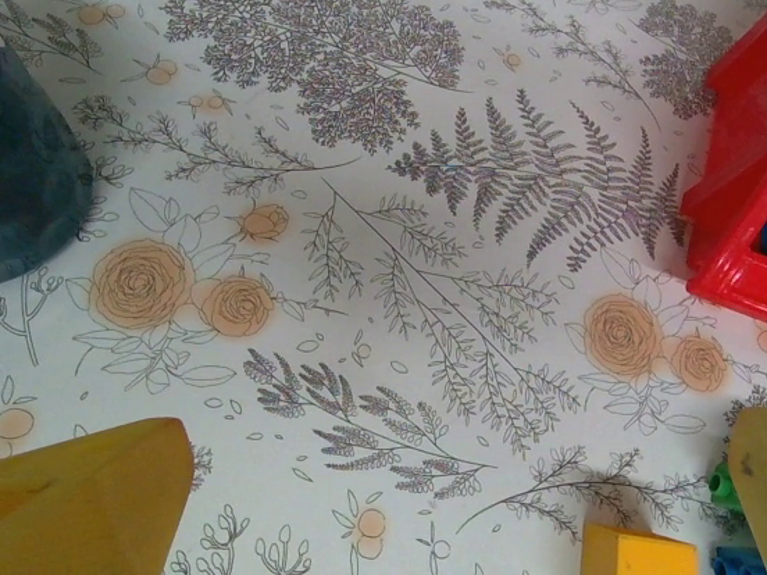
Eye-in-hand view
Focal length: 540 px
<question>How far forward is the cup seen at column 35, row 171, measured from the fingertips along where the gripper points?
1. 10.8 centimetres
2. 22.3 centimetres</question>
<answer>1</answer>
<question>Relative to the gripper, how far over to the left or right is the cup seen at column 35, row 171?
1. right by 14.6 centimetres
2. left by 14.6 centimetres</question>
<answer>2</answer>
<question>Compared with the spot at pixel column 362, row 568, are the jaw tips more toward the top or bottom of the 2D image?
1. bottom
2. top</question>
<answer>2</answer>
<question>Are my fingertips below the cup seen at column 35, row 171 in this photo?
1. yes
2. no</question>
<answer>1</answer>
